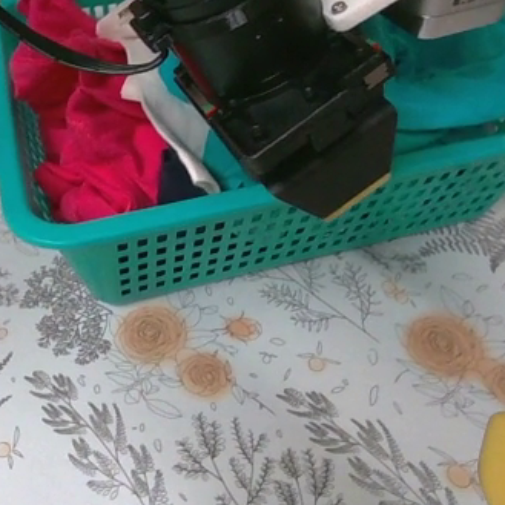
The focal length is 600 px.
[request] Give the along-axis distance from the fingertip plane to the white cloth shirt near x=177, y=134.
A: 5.2 inches
B: 16.3 inches
C: 28.7 inches
D: 9.2 inches
[reply] D: 9.2 inches
[request] So if I just push forward from here, do I pass within 0.4 inches of the white cloth shirt near x=177, y=134?
A: Yes
B: No
[reply] B: No
